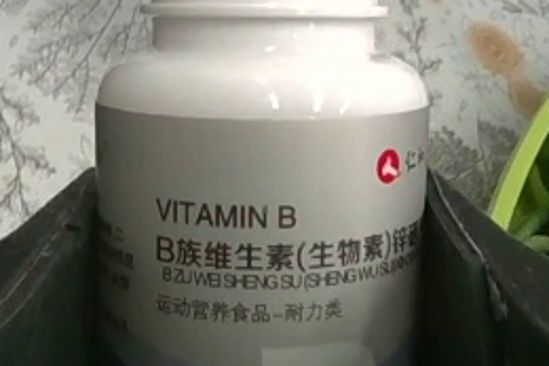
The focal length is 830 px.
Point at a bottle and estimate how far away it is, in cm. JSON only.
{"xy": [260, 140], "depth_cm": 10.3}
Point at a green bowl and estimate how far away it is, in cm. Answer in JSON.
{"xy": [514, 197], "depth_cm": 33.9}
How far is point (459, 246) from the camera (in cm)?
10.8
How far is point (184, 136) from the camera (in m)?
0.105
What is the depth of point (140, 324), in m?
0.111
